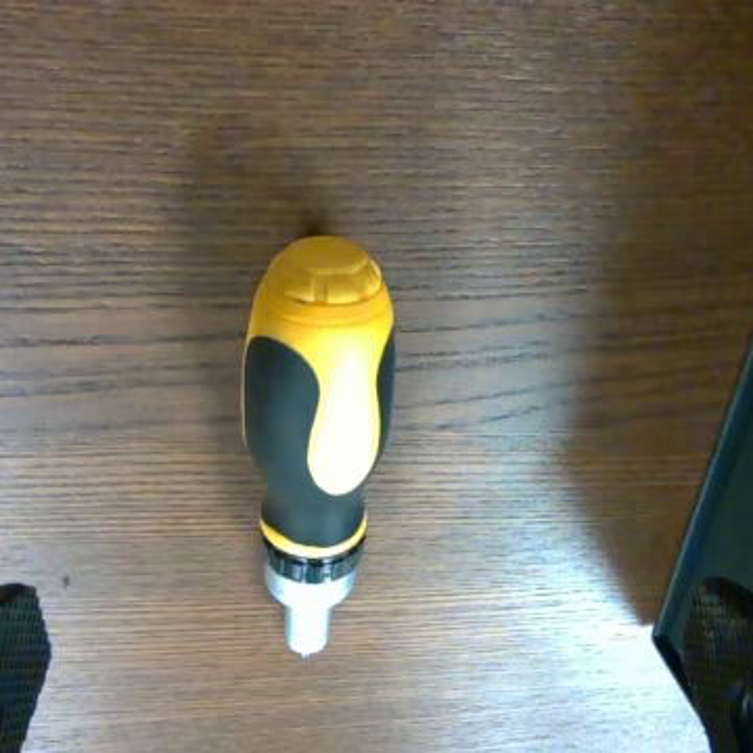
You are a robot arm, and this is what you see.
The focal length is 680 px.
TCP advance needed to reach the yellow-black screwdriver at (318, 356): 3.8 centimetres
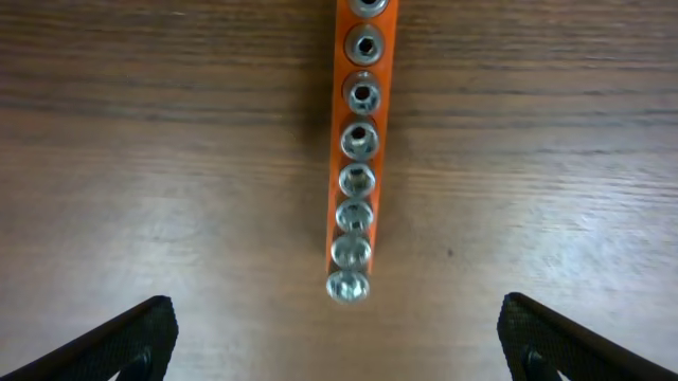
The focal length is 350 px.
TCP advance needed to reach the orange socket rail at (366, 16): 2.6 centimetres
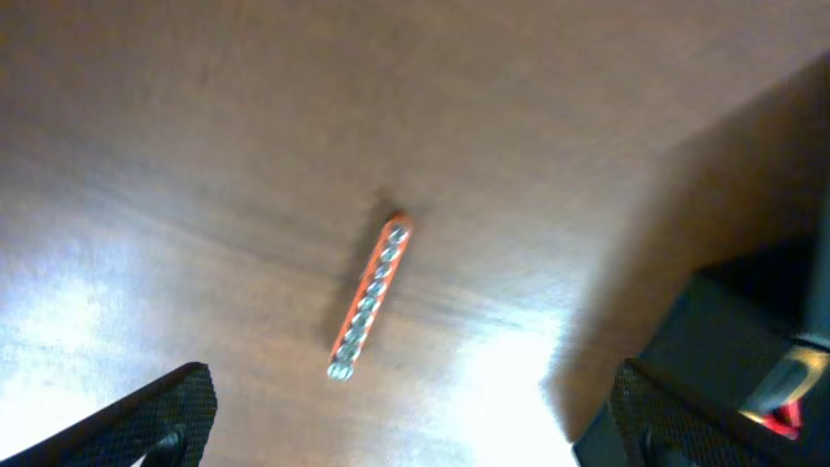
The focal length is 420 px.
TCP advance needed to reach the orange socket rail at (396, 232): 16.2 centimetres
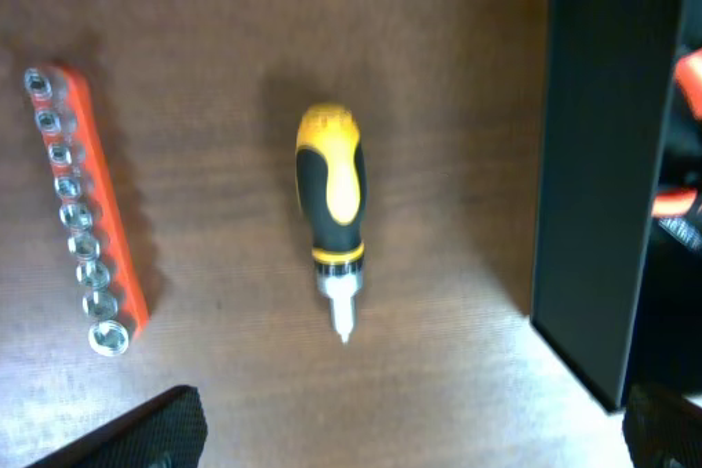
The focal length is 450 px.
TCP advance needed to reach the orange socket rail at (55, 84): 10.8 centimetres
